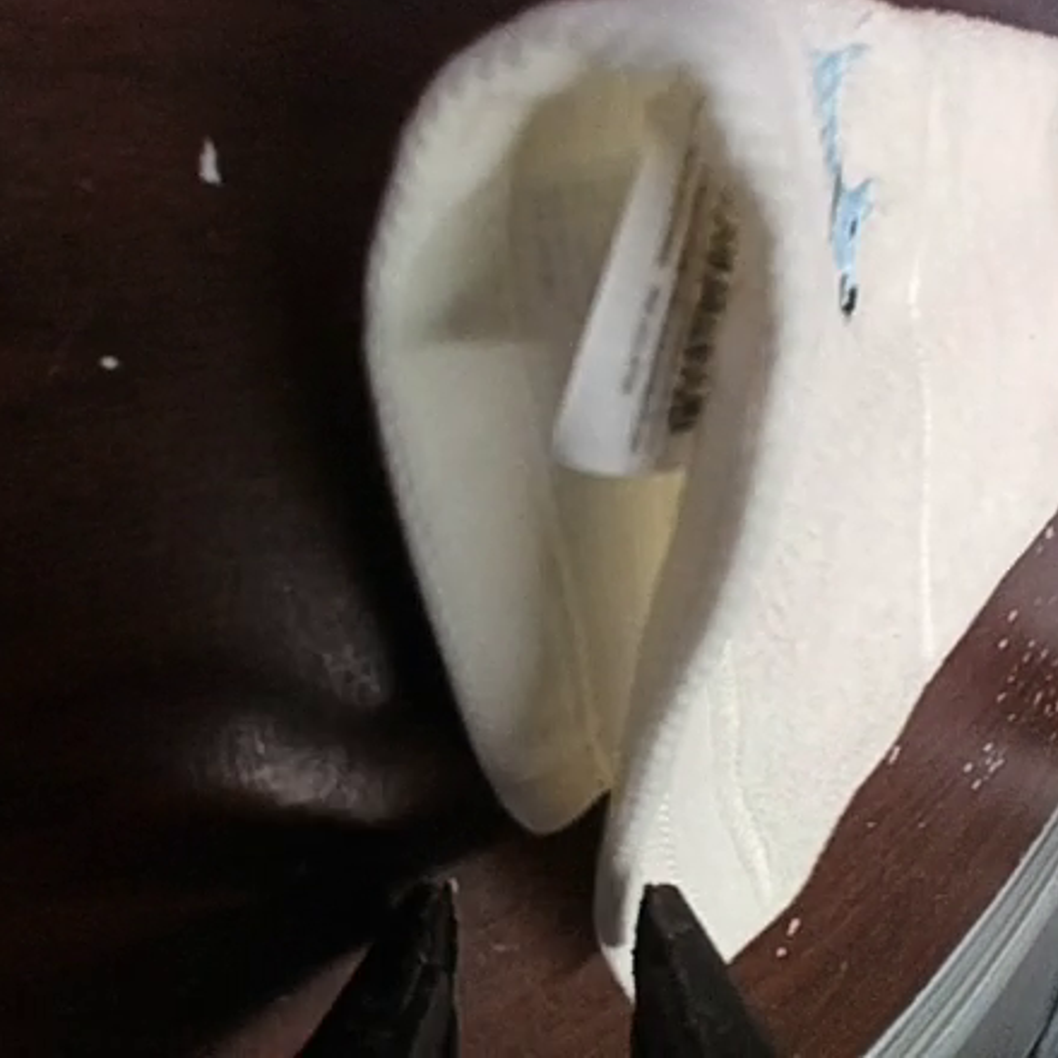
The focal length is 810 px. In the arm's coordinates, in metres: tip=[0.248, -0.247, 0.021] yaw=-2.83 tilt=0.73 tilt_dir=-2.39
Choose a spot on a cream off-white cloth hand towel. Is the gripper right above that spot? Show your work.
Cream off-white cloth hand towel: at (703, 626)
Where the gripper would land: (475, 872)
Error right in the image ~ 0.010 m
Error up in the image ~ 0.042 m
Image right, in the arm's axes = (cos(yaw), sin(yaw)) = (cos(-2.83), sin(-2.83)) = (-0.952, -0.307)
Image up, in the arm's axes = (-sin(yaw), cos(yaw)) = (0.307, -0.952)
Move = error right * image right + error up * image up = 0.010 * (-0.952, -0.307) + 0.042 * (0.307, -0.952) = (0.003, -0.043) m
Target = tip + move = (0.248, -0.247) + (0.003, -0.043) = (0.251, -0.290) m
Length of the move = sqrt(0.003**2 + (-0.043)**2) = 0.043 m
Lined up (within 0.02 m)? 0.043 >= 0.02, so no
